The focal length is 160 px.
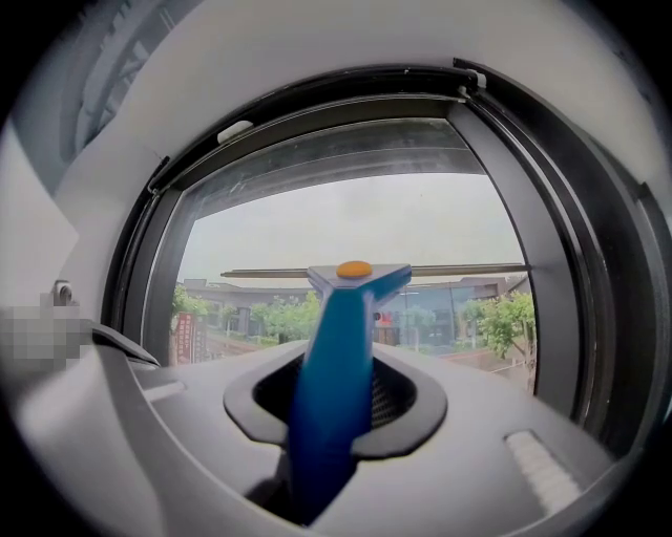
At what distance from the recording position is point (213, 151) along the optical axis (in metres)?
0.217

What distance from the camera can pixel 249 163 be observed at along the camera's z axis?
29.9cm

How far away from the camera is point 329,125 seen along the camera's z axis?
0.249 metres

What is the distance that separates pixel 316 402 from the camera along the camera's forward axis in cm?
6.0

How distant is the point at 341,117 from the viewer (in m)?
0.234

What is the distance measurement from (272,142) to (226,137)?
103mm

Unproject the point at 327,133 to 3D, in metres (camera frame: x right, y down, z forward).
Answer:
(-0.023, -0.260, 0.258)

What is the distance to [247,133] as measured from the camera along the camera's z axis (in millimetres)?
200

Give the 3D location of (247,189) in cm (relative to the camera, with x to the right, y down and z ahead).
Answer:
(-18.5, -15.4, 27.5)

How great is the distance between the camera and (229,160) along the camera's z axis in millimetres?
306

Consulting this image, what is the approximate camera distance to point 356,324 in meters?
0.081

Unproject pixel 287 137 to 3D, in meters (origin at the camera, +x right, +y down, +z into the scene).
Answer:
(-0.109, -0.271, 0.272)

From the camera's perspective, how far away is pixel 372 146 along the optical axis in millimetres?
228
